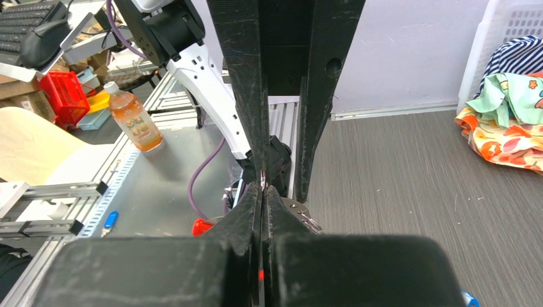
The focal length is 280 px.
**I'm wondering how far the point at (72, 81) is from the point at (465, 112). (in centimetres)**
320.7 cm

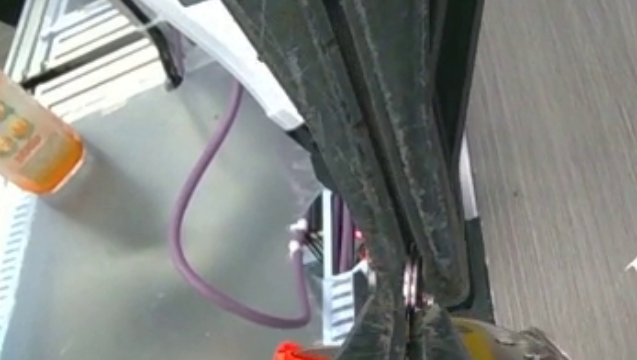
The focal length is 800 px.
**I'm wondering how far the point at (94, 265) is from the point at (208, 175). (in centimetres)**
13.3 cm

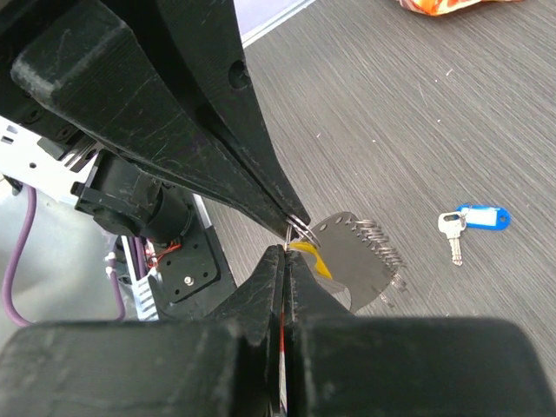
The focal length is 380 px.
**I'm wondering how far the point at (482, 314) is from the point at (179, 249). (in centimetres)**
33.3 cm

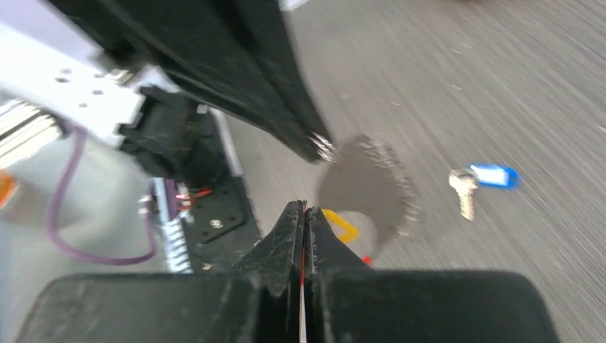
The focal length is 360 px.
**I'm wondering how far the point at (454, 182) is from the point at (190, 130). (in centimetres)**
28.9 cm

